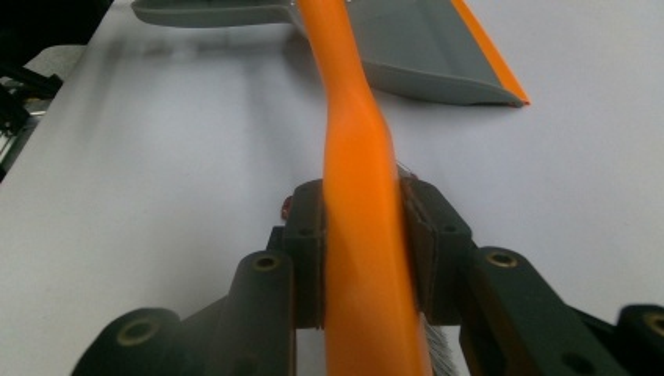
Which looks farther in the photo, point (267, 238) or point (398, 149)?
point (398, 149)

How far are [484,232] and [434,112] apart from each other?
0.087 m

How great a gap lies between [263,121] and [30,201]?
13.3cm

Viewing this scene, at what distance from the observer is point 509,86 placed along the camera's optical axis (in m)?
0.219

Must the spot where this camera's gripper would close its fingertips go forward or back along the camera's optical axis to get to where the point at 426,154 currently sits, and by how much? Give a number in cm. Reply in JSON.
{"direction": "forward", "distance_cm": 7.9}

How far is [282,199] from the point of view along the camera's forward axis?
175 millimetres

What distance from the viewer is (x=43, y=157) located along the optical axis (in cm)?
20.1

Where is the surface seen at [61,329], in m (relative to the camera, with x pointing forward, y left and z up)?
(0.140, 0.112, -0.059)

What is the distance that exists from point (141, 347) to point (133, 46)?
286 mm

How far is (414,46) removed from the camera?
253mm

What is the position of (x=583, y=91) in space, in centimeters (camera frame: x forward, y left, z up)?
(22.1, -16.5, 6.3)

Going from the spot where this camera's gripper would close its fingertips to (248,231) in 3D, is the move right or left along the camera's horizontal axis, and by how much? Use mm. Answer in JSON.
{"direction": "left", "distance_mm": 49}

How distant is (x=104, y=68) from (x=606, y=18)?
1.302 ft

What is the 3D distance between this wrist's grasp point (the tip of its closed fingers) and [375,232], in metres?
0.030

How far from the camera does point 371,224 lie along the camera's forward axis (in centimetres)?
8.4

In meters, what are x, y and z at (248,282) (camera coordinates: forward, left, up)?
(0.064, 0.016, -0.018)

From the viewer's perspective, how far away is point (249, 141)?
202 millimetres

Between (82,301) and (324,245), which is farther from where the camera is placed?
(82,301)

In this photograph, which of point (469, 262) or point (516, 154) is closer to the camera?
point (469, 262)

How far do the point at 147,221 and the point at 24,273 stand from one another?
5.7 cm

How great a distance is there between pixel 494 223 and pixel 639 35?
0.226 metres

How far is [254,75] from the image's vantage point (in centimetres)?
24.0

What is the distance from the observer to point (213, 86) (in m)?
0.234

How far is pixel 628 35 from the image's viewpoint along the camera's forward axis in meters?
0.259

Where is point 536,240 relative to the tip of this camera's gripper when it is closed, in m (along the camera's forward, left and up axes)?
(0.044, -0.086, -0.018)

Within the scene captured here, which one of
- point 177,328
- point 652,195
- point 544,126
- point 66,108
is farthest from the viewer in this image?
point 66,108

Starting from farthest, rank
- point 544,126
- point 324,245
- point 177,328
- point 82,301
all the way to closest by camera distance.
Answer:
point 544,126
point 82,301
point 324,245
point 177,328
